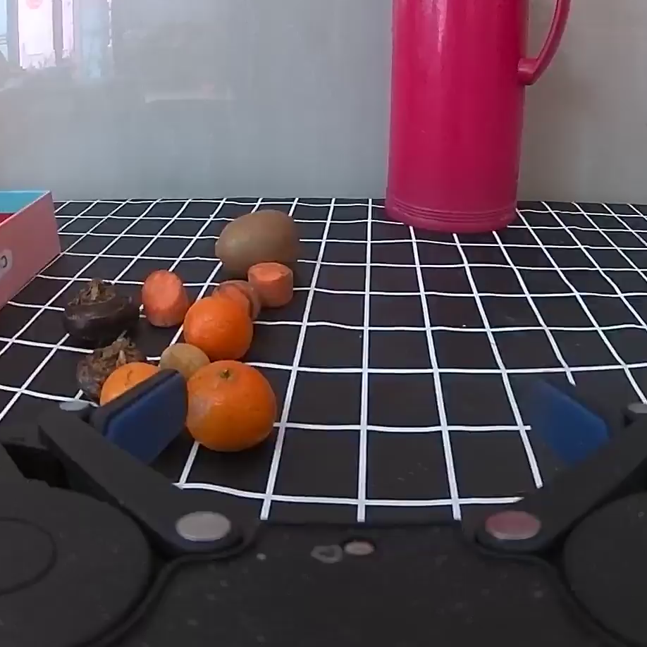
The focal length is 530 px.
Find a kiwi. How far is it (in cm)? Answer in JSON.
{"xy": [256, 238], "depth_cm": 36.6}
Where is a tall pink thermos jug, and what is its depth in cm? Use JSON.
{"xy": [464, 70], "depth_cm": 43.5}
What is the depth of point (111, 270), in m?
0.396
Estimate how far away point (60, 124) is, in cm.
56.7
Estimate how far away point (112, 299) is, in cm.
30.2
